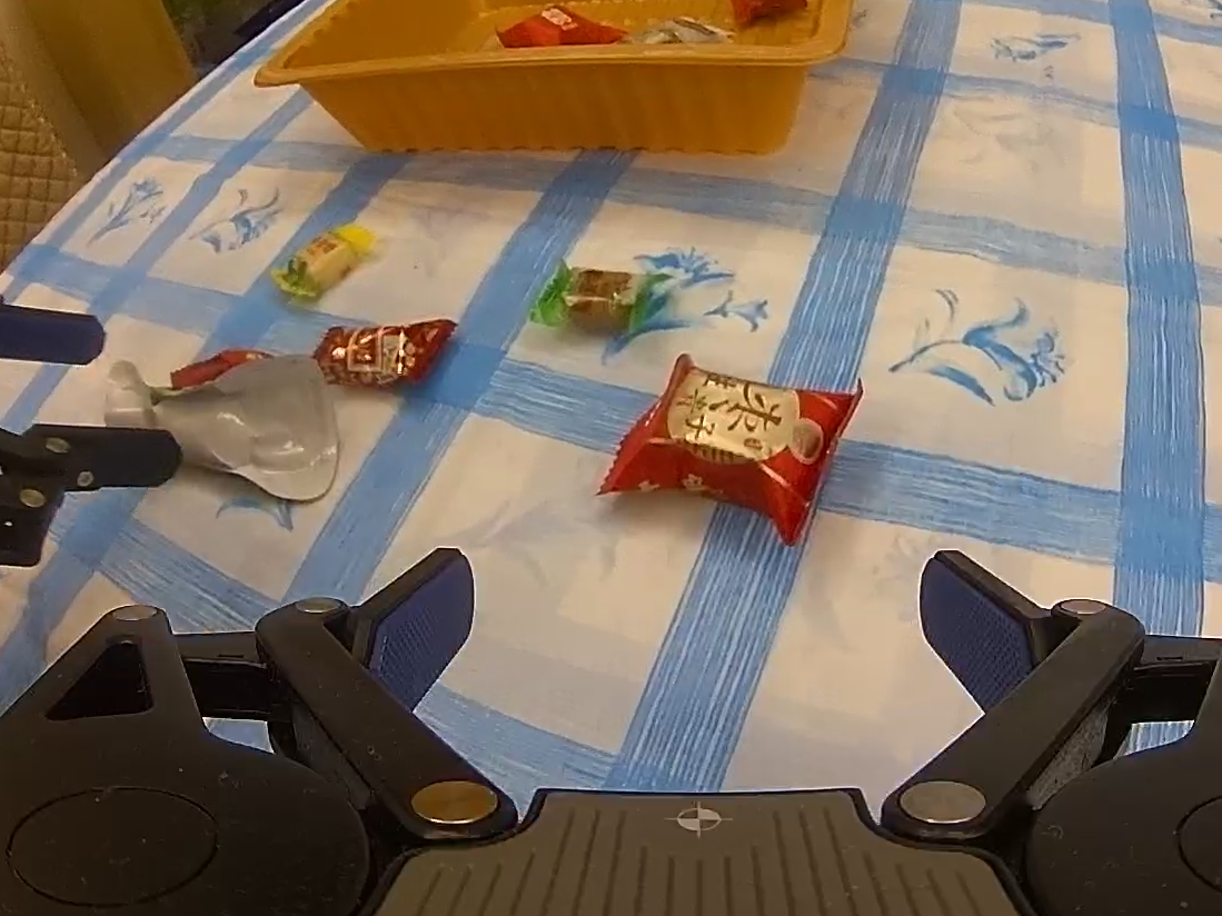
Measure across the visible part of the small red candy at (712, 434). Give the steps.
Physical size ≈ 5.4 cm
Endpoints: (643, 416), (827, 466)
Apparent size = √((827 - 643)² + (466 - 416)²) = 191 px
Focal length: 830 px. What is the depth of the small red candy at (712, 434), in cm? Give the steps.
Depth = focal length × physical size / apparent size = 830 × 5.4 / 191 = 23.5 cm
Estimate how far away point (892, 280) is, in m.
0.292
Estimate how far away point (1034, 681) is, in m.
0.074
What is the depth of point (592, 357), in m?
0.286
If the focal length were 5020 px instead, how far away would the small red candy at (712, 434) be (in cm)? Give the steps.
Depth = focal length × physical size / apparent size = 5020 × 5.4 / 191 = 141.9 cm
